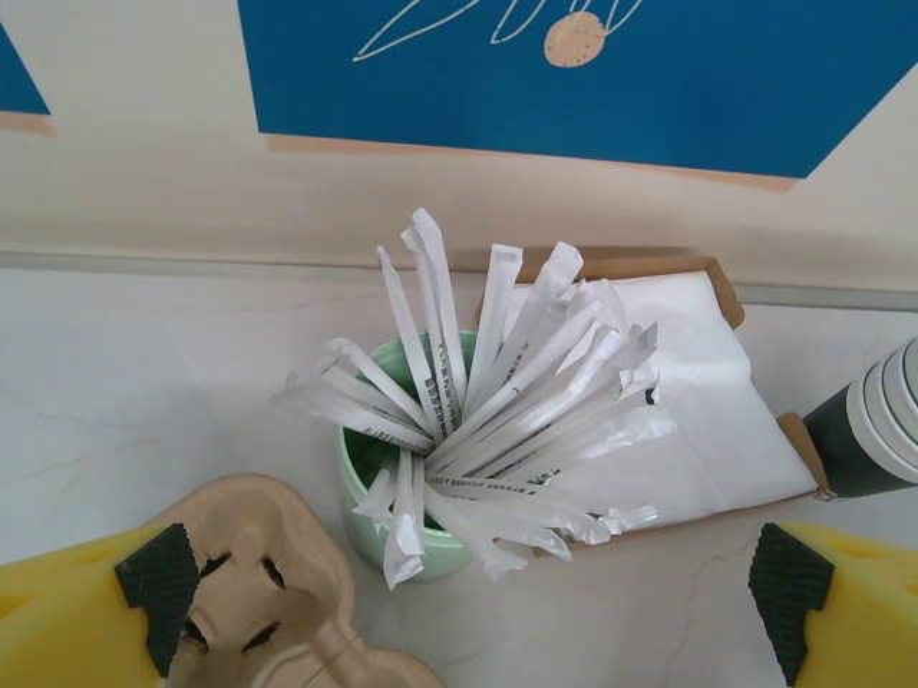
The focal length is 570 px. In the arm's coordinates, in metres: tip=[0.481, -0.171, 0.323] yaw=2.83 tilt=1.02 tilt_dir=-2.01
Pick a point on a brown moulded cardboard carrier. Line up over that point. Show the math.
Brown moulded cardboard carrier: pixel (273, 608)
Spot straight below the gripper: (384, 645)
Gap right in the image ≈ -0.058 m
Gap up in the image ≈ 0.019 m
Image right, in the arm's axes = (cos(yaw), sin(yaw)) = (cos(2.83), sin(2.83)) = (-0.952, 0.307)
Image up, in the arm's axes = (-sin(yaw), cos(yaw)) = (-0.307, -0.952)
Move = gap right × image right + gap up × image up = -0.058 × (-0.952, 0.307) + 0.019 × (-0.307, -0.952) = (0.049, -0.036) m
New position = tip + move = (0.481, -0.171) + (0.049, -0.036) = (0.530, -0.207) m
Distance to move = √(0.049² + (-0.036)²) = 0.061 m
Lined up already (within 0.02 m)? 0.061 ≥ 0.02, so no
